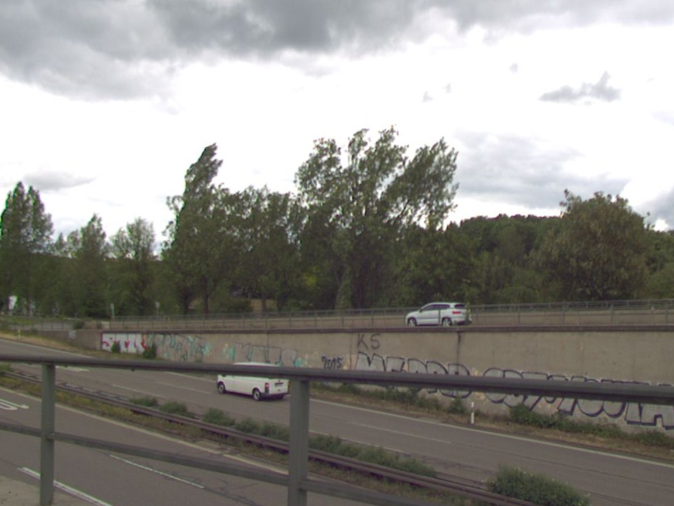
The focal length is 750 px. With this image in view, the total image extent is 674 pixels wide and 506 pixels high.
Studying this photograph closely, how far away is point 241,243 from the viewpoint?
62038mm

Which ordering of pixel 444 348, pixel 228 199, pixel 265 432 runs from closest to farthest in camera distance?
1. pixel 265 432
2. pixel 444 348
3. pixel 228 199

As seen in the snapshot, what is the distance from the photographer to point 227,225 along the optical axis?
64.9 meters

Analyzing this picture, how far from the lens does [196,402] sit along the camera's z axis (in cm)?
4293

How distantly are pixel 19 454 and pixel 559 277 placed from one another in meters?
31.5

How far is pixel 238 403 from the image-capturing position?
42.9 metres

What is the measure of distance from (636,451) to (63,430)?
24.9 m

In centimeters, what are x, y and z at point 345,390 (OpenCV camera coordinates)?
(51, 817, 4567)

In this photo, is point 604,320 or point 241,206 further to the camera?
point 241,206

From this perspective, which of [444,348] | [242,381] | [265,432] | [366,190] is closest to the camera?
[265,432]

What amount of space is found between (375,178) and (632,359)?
34163 millimetres

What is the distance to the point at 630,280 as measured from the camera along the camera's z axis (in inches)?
1695

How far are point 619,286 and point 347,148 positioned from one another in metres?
30.6

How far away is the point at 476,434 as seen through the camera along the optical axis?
115 ft

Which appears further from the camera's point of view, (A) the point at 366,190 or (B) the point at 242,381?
(A) the point at 366,190

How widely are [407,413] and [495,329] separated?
6.58 meters

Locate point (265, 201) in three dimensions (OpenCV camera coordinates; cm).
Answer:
(-610, -424, 6545)

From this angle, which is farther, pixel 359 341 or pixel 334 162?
pixel 334 162

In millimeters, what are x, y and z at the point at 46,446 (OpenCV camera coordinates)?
(-11596, 7482, 30090)

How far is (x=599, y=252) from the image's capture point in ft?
144

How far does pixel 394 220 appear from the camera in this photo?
65133 mm

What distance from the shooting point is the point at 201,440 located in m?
31.3

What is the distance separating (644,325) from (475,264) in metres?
15.2
